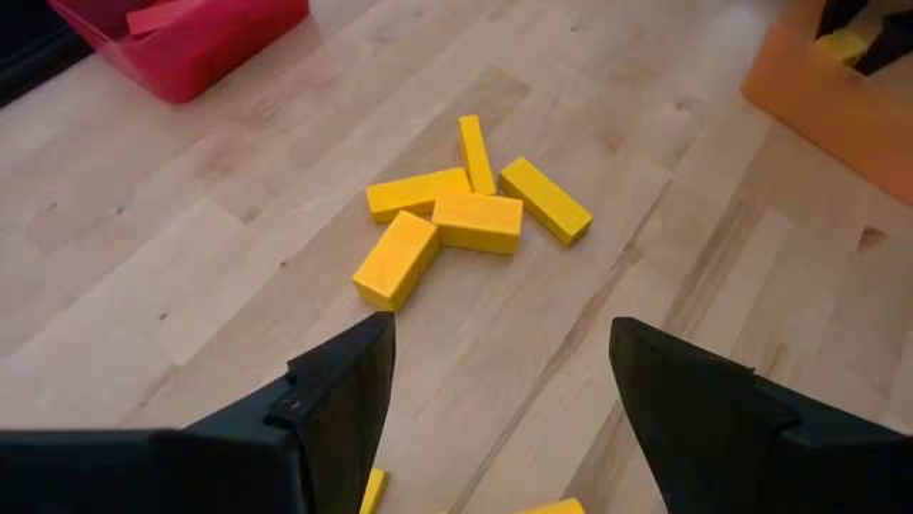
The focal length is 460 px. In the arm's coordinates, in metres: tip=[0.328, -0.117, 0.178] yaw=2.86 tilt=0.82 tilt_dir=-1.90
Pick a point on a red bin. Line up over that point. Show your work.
Red bin: at (176, 59)
Spot straight below the gripper: (461, 434)
Offset right in the image ≈ -0.230 m
Offset up in the image ≈ 0.274 m
Image right, in the arm's axes = (cos(yaw), sin(yaw)) = (cos(2.86), sin(2.86)) = (-0.961, 0.278)
Image up, in the arm's axes = (-sin(yaw), cos(yaw)) = (-0.278, -0.961)
Move = offset right * image right + offset up * image up = -0.230 * (-0.961, 0.278) + 0.274 * (-0.278, -0.961) = (0.145, -0.327) m
New position = tip + move = (0.328, -0.117) + (0.145, -0.327) = (0.473, -0.444) m
Length of the move = sqrt(0.145^2 + (-0.327)^2) = 0.358 m
Lined up before moving (within 0.02 m)? 0.358 >= 0.02, so no
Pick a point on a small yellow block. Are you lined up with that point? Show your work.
Small yellow block: at (410, 193)
Spot straight below the gripper: (461, 434)
Offset right in the image ≈ -0.039 m
Offset up in the image ≈ 0.164 m
Image right, in the arm's axes = (cos(yaw), sin(yaw)) = (cos(2.86), sin(2.86)) = (-0.961, 0.278)
Image up, in the arm's axes = (-sin(yaw), cos(yaw)) = (-0.278, -0.961)
Move = offset right * image right + offset up * image up = -0.039 * (-0.961, 0.278) + 0.164 * (-0.278, -0.961) = (-0.008, -0.168) m
New position = tip + move = (0.328, -0.117) + (-0.008, -0.168) = (0.320, -0.285) m
Length of the move = sqrt((-0.008)^2 + (-0.168)^2) = 0.168 m
Lined up (within 0.02 m)? 0.168 >= 0.02, so no
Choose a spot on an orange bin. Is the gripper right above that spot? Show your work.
Orange bin: at (853, 119)
Spot straight below the gripper: (461, 434)
Offset right in the image ≈ 0.301 m
Offset up in the image ≈ 0.226 m
Image right, in the arm's axes = (cos(yaw), sin(yaw)) = (cos(2.86), sin(2.86)) = (-0.961, 0.278)
Image up, in the arm's axes = (-sin(yaw), cos(yaw)) = (-0.278, -0.961)
Move = offset right * image right + offset up * image up = 0.301 * (-0.961, 0.278) + 0.226 * (-0.278, -0.961) = (-0.352, -0.134) m
New position = tip + move = (0.328, -0.117) + (-0.352, -0.134) = (-0.024, -0.251) m
Length of the move = sqrt((-0.352)^2 + (-0.134)^2) = 0.377 m
Lined up (within 0.02 m)? 0.377 >= 0.02, so no
